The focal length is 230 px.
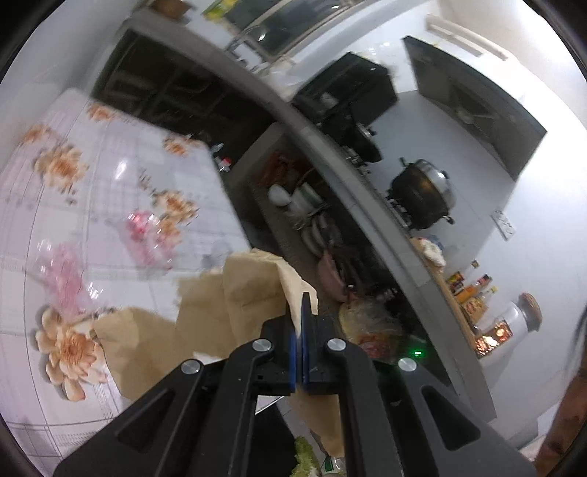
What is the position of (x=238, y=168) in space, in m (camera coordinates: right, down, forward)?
(-0.309, -0.445, 1.198)

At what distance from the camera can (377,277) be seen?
3.637 feet

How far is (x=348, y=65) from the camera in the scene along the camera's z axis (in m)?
1.104

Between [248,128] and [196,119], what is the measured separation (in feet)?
1.197

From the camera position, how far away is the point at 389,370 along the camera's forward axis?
66mm

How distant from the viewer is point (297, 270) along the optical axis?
3.105 ft

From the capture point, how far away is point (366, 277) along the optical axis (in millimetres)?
1116

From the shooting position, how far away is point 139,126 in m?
0.469

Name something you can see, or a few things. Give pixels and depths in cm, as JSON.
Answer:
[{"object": "black lidded pot", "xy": [421, 197], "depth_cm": 77.7}, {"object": "grey kitchen counter", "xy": [330, 154], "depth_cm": 81.8}]

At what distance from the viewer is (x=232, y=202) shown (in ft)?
4.271

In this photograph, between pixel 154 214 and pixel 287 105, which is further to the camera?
pixel 287 105

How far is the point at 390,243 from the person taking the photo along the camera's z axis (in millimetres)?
663

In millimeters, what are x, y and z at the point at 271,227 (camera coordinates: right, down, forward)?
(-104, -94, 1062)

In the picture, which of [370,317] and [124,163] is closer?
[124,163]

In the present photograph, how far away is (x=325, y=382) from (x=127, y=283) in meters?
0.306

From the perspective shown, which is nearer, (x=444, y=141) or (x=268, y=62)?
(x=444, y=141)

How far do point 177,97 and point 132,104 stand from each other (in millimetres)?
326

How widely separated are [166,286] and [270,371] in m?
0.301
